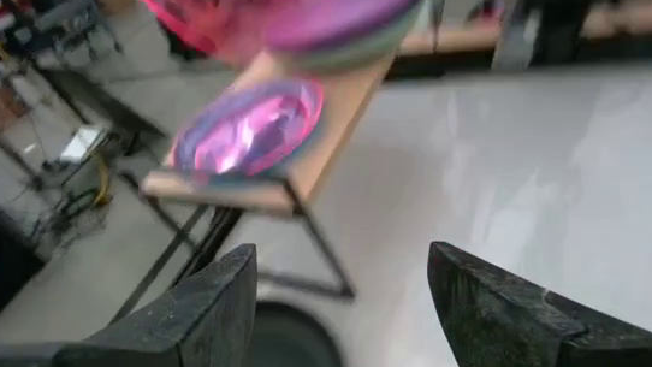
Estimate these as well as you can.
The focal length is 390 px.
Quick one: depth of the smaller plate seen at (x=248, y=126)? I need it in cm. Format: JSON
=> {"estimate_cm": 39.0}
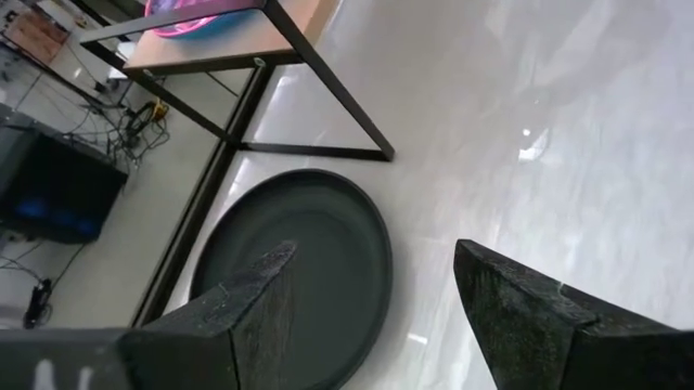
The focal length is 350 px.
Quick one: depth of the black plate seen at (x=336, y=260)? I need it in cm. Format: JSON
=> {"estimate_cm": 29.2}
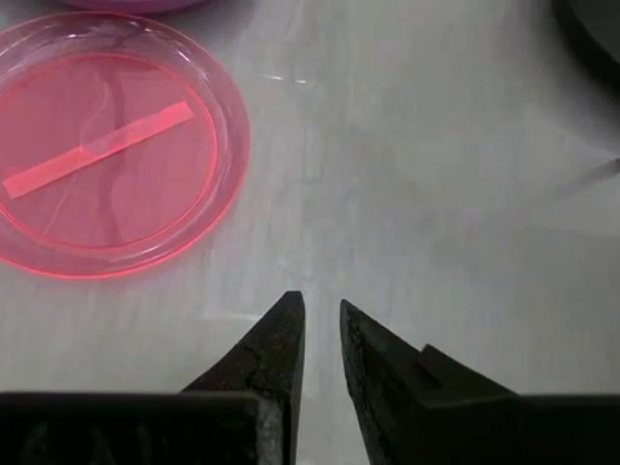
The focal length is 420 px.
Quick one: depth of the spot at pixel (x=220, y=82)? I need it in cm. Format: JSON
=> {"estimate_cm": 24.9}
